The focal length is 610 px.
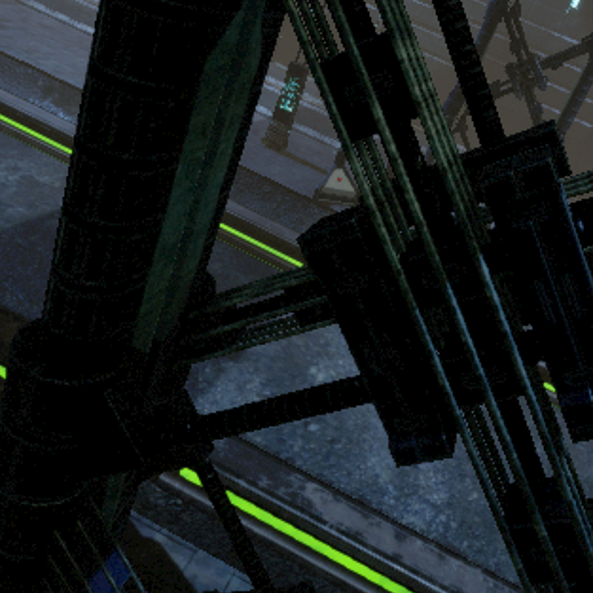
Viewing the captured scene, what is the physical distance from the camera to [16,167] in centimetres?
1391

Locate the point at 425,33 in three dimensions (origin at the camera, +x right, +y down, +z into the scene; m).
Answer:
(5.80, -11.77, 25.88)

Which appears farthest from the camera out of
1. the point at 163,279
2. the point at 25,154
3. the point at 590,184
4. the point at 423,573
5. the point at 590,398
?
the point at 25,154

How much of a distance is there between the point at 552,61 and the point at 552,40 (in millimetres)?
12424

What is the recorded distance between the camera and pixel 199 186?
2522mm

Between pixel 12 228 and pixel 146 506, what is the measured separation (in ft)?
22.2

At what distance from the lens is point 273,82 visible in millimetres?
25099

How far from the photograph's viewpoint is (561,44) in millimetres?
24075

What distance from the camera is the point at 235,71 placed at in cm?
227

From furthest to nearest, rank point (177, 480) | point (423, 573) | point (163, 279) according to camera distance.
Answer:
point (177, 480)
point (423, 573)
point (163, 279)

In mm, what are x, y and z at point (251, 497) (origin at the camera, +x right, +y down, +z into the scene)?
(-505, 2392, 7556)

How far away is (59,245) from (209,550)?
19.1 feet

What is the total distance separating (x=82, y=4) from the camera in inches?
985

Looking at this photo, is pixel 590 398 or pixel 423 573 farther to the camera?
pixel 423 573

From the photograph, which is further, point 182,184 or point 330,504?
point 330,504

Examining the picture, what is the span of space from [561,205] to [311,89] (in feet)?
86.4

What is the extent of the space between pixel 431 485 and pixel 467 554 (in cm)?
118

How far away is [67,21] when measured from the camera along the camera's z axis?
71.6ft

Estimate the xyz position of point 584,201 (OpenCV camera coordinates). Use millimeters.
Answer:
(1145, -377, 2284)

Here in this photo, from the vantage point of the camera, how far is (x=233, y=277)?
42.5 ft

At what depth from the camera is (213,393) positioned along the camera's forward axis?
980 centimetres

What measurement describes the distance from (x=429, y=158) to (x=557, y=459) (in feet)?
45.4

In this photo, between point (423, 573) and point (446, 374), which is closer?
point (446, 374)
